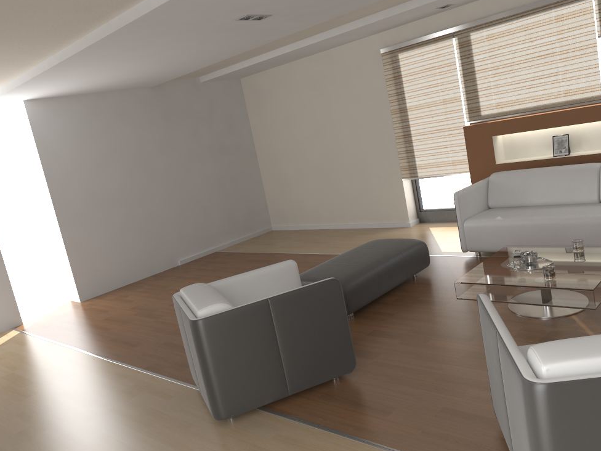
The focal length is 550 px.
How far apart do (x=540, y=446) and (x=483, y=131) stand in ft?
16.3

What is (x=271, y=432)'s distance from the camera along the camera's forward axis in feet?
9.67

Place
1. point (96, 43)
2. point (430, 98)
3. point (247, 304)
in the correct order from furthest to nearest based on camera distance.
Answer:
point (430, 98) > point (96, 43) > point (247, 304)

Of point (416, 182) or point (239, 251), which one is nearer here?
point (416, 182)

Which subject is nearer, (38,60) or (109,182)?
(38,60)

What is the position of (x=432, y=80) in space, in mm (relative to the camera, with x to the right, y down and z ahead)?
(1570, -1724, 6501)

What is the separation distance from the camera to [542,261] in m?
3.89

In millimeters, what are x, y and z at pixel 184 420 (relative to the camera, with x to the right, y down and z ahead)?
(-698, 1172, 3278)

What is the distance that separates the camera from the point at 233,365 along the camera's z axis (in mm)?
3059

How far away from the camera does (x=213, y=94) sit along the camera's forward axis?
27.4ft

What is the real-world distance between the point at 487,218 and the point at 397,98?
2.35 metres

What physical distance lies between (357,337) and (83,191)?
4446 millimetres

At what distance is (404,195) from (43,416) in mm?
4988

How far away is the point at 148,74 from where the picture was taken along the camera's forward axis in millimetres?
6340

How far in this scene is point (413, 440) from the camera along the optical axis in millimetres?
2623

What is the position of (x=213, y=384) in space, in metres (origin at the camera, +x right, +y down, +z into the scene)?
(-0.48, 0.89, 3.03)

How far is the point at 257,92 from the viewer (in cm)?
856

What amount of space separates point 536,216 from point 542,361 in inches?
136

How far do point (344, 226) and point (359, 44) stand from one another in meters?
2.55

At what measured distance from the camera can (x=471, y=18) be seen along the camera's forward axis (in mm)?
6018

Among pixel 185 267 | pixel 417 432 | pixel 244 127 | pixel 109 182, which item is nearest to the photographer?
pixel 417 432

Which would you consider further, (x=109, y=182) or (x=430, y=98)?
(x=109, y=182)

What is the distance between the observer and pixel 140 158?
24.4 ft
